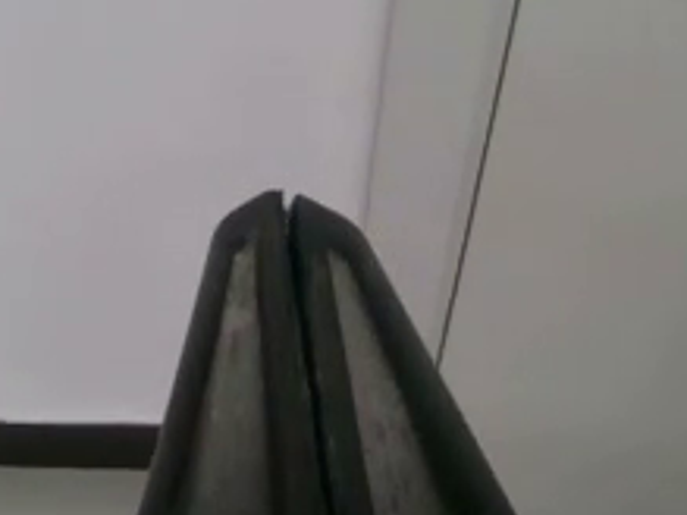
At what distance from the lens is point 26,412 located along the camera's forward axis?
3.727 feet

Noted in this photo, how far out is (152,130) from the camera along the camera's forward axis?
92.3cm

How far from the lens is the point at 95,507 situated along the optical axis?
1.154 m

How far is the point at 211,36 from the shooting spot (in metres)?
0.874

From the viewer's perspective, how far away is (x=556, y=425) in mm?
777

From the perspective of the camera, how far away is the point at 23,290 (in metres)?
1.026

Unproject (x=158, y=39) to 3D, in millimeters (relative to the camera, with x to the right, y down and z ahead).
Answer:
(-163, -187, 870)

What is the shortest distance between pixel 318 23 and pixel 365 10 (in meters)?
0.041

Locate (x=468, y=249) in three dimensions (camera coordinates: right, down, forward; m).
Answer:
(0.073, -0.005, 0.653)

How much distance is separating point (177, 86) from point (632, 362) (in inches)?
17.38

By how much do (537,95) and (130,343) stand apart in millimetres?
628

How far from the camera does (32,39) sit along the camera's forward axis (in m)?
0.854

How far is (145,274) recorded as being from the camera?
1.029 m

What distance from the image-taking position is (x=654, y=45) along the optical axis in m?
0.578

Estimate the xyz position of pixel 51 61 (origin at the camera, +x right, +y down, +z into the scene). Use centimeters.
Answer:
(-25.7, -17.1, 86.9)

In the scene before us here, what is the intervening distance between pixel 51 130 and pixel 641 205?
1.714ft
